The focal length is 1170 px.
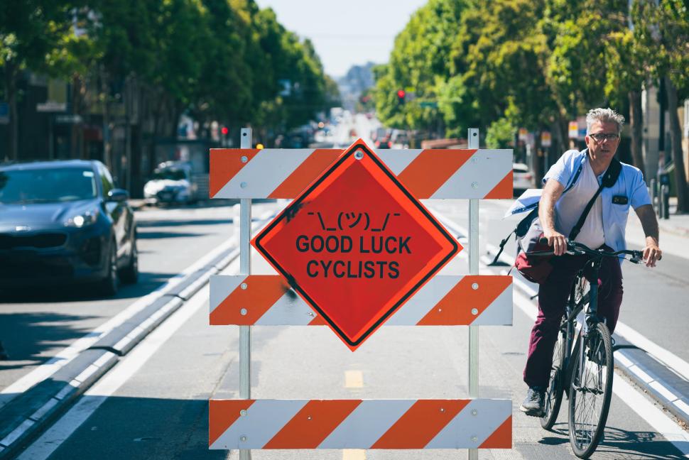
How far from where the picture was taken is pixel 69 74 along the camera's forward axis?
36.0 meters

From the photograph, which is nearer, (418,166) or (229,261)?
(418,166)

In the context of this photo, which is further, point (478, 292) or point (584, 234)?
point (584, 234)

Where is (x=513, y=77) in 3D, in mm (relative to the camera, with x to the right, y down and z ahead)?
(7403, -6689, 51281)

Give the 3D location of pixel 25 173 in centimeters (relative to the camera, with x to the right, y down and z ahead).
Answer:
(-405, -72, 1490)

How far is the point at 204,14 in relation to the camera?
59.3 m

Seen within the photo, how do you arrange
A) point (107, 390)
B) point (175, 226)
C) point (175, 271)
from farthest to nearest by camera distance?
point (175, 226) > point (175, 271) > point (107, 390)

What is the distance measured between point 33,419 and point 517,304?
7.35 m

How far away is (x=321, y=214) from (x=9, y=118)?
29314mm

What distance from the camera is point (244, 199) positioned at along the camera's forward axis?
5215 millimetres

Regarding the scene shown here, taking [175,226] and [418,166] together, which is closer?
[418,166]

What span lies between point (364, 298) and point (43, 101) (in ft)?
167

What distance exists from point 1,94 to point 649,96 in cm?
2910

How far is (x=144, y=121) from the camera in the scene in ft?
238

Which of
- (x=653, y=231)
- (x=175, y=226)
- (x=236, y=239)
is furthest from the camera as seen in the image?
(x=175, y=226)

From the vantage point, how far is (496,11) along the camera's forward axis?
51.6 metres

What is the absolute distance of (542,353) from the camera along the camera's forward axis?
262 inches

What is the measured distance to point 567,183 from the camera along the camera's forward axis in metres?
6.33

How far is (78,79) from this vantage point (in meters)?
46.8

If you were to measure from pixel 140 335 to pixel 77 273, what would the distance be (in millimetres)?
3152

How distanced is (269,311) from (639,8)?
27.2 meters

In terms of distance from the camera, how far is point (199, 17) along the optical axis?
56.4 meters

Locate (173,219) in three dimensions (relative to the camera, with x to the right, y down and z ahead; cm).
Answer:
(-520, -31, 3572)
